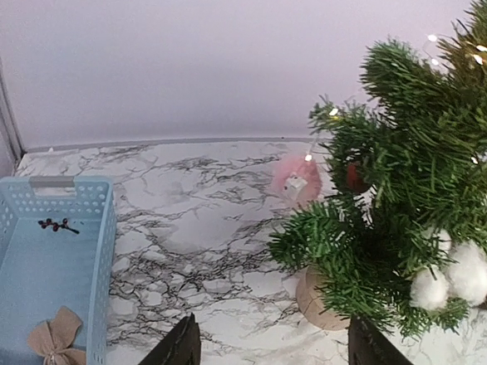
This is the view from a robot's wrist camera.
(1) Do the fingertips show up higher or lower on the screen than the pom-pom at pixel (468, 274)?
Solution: The fingertips are lower in the picture.
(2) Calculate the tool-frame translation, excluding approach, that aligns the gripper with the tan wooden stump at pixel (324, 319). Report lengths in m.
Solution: In gripper coordinates, pointing the fingers straight at the tan wooden stump at pixel (324, 319) calls for a shift of 0.069 metres to the right and 0.214 metres down.
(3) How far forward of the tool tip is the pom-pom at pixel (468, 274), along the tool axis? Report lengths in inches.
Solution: Estimated 2.5 inches.
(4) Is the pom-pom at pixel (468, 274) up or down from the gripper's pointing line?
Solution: To aim directly at the pom-pom at pixel (468, 274), the end effector must shift, in its own frame, down.
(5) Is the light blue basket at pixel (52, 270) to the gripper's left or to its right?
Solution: Left!
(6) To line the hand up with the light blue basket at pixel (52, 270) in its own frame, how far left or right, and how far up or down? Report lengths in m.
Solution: It's 0.314 metres to the left and 0.150 metres down.
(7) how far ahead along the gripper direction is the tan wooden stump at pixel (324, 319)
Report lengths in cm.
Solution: About 16.9 centimetres along the axis.
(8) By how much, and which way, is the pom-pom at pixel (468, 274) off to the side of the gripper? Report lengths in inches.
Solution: Probably 5.9 inches to the right.
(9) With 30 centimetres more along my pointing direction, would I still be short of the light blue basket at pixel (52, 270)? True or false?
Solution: False.
